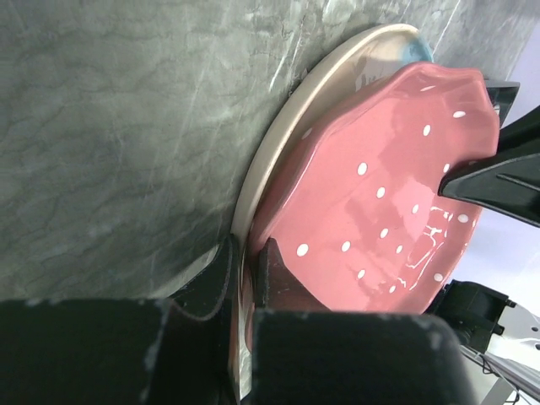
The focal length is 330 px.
Q1. How far is the spot at pixel (335, 78) from where the picture was taken?
A1. about 15.2 cm

Q2. What is the depth value of the spot at pixel (487, 73)?
A2. about 41.1 cm

Q3. Check whether the distance from the camera to the spot at pixel (278, 213) is below 20 cm.
A3. yes

